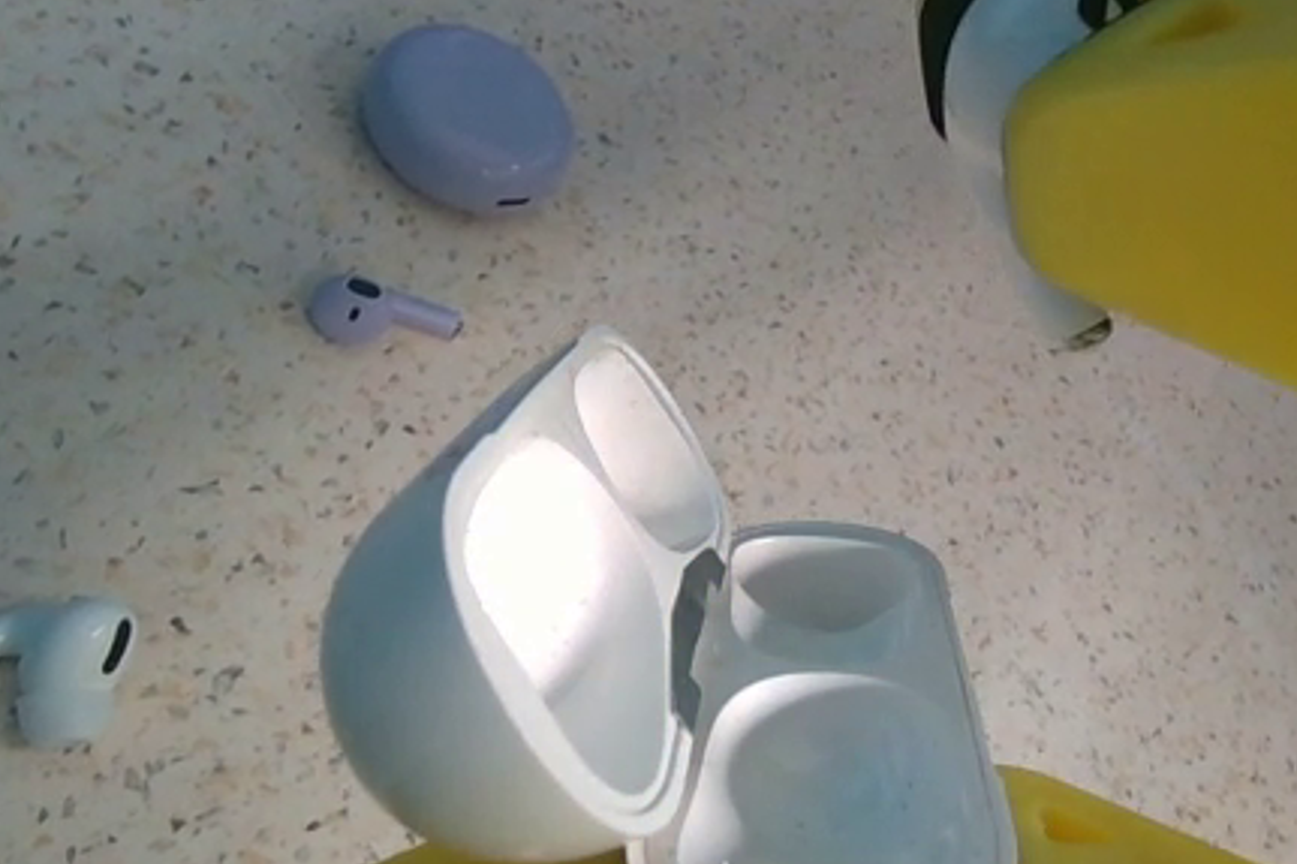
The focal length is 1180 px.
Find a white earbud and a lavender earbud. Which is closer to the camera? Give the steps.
White earbud: pixel (73, 642), depth: about 17.4 cm
Lavender earbud: pixel (350, 308), depth: about 23.2 cm
Compare the depths: 17.4 < 23.2
Answer: white earbud
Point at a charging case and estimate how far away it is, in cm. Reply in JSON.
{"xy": [576, 669], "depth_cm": 6.7}
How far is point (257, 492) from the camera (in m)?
0.215
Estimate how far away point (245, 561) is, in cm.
20.8
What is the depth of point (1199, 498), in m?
0.401
